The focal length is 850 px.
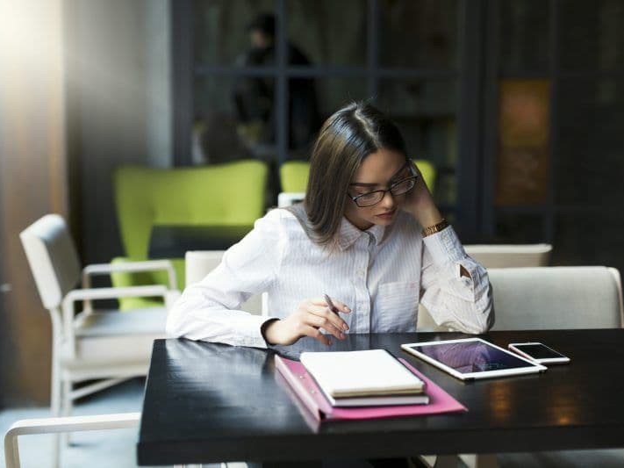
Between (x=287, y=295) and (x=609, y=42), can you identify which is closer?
(x=287, y=295)

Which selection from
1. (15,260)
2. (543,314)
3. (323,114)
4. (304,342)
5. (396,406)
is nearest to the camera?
(396,406)

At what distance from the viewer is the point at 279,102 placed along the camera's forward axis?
4.50 m

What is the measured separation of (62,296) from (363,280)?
138cm

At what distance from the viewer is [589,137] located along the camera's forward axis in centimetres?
472

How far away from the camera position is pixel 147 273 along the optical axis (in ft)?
13.3

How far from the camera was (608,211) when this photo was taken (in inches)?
187

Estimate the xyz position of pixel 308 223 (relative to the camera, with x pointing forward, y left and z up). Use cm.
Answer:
(193, 1, 2)

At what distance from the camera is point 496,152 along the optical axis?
15.3 ft

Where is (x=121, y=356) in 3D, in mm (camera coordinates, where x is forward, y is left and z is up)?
(3004, 673, -434)

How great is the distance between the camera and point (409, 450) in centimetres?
124

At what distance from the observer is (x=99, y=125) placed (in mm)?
4583

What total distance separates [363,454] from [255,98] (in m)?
3.47

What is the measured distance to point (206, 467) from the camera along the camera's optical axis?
2.23 meters

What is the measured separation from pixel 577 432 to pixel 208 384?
0.61m

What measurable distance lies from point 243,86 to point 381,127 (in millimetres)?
2746

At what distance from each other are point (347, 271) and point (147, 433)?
2.74 feet

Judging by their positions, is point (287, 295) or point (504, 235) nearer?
point (287, 295)

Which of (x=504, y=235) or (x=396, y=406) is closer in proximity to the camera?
(x=396, y=406)

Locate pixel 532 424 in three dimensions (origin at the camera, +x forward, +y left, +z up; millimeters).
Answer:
(1275, -332, -287)

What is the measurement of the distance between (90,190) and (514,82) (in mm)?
2382

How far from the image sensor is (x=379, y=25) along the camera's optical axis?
4.52 m

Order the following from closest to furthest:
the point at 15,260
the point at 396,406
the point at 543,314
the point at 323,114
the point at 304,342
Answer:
the point at 396,406 → the point at 304,342 → the point at 543,314 → the point at 15,260 → the point at 323,114
